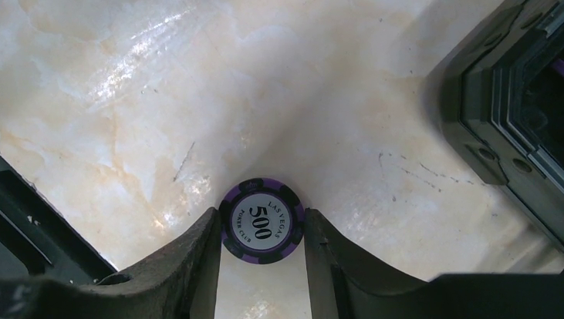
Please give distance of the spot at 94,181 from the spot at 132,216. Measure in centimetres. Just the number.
2.3
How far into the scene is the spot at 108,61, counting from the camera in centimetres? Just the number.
14.2
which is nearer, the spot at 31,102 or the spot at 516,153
spot at 516,153
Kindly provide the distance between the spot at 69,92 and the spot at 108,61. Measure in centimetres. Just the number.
2.2
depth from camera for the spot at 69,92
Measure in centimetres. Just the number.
14.3
